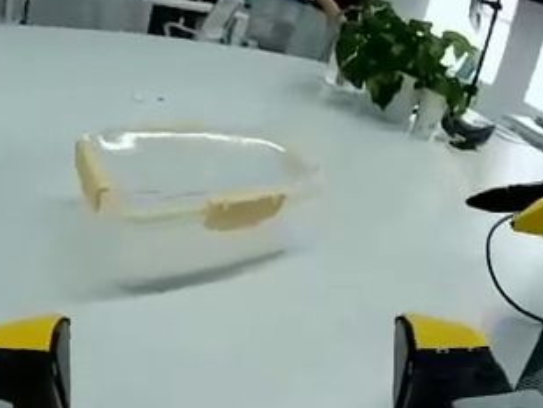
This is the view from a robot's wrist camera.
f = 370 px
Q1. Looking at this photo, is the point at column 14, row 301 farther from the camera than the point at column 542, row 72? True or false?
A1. false

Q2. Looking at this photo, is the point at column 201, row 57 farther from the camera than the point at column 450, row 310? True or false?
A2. true

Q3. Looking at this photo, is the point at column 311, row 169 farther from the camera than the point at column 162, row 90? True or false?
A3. false

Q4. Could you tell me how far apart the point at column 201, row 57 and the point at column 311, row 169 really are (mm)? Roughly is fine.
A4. 732

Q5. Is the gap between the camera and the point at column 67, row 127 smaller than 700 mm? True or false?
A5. true

